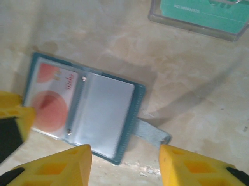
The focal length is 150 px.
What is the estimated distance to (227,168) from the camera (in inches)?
2.49

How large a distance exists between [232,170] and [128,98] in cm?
13.6

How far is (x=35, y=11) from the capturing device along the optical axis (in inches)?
8.34

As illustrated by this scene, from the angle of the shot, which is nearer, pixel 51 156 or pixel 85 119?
pixel 51 156

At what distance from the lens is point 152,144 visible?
7.42 inches

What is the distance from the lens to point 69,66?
0.198m

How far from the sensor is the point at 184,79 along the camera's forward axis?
183 mm

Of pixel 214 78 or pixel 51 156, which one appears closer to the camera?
pixel 51 156

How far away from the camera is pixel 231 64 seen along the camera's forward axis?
0.175 meters

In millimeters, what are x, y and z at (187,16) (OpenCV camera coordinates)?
(69, -86, 167)

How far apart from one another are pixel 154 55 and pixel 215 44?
0.234 ft

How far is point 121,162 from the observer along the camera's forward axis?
194mm

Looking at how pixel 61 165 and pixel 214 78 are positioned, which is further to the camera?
pixel 214 78

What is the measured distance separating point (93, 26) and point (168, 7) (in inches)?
3.71

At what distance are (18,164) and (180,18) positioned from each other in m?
0.289

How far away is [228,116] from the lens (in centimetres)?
17.5

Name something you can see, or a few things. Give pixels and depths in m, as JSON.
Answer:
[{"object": "teal card", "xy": [202, 12], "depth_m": 0.156}]

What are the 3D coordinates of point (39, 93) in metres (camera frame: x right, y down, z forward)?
(-0.111, -0.001, 0.199)
